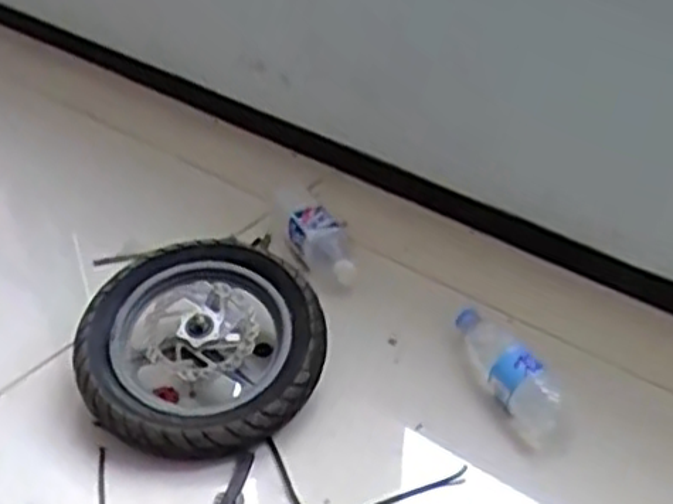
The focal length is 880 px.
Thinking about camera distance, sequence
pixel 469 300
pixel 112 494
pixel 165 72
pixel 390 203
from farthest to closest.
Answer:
pixel 165 72 → pixel 390 203 → pixel 469 300 → pixel 112 494

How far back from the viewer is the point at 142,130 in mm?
1457

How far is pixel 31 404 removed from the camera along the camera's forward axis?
3.418 ft

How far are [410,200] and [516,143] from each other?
329 mm

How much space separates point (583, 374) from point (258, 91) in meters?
0.658

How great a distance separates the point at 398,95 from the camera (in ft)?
3.643

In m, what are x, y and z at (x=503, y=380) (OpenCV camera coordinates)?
(0.199, 0.153, 1.043)

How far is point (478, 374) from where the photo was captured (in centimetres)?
106.1

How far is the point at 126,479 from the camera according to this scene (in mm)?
967

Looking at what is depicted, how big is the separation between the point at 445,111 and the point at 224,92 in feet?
1.629

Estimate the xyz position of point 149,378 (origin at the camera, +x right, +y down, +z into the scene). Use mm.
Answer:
(-213, 145, 1012)

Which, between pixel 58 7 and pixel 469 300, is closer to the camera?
pixel 469 300

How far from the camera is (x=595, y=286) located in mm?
1141

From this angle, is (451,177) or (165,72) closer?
(451,177)

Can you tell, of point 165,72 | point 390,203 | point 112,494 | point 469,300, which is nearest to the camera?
point 112,494

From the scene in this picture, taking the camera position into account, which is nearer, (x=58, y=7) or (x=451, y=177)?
(x=451, y=177)

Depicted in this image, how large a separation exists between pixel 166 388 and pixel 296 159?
48.7cm

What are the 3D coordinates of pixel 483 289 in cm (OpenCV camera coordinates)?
(19.8, 5.1, 117.7)

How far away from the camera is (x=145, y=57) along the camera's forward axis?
1.479 m

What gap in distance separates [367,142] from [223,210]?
9.75 inches

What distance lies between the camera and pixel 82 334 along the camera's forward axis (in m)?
1.038

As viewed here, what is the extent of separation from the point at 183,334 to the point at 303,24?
0.474m

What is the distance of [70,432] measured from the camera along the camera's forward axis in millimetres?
1013
